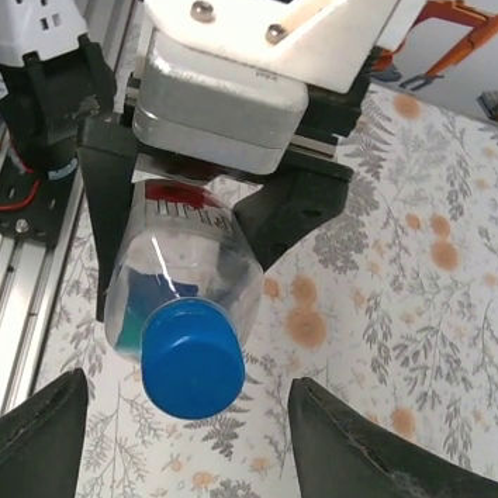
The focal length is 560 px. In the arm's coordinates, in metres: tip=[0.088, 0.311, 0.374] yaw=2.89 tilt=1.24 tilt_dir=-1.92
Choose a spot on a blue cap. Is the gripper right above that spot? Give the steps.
Blue cap: pixel (192, 356)
Going straight down, the gripper lands at: (178, 395)
Error right in the image ≈ 0.002 m
Error up in the image ≈ 0.010 m
Image right, in the arm's axes = (cos(yaw), sin(yaw)) = (cos(2.89), sin(2.89)) = (-0.969, 0.249)
Image up, in the arm's axes = (-sin(yaw), cos(yaw)) = (-0.249, -0.969)
Move = error right · image right + error up · image up = 0.002 · (-0.969, 0.249) + 0.010 · (-0.249, -0.969) = (-0.004, -0.009) m
Target = tip + move = (0.088, 0.311) + (-0.004, -0.009) = (0.084, 0.302) m
Length of the move = √((-0.004)² + (-0.009)²) = 0.010 m
Lined up (within 0.02 m)? 0.010 < 0.02, so yes
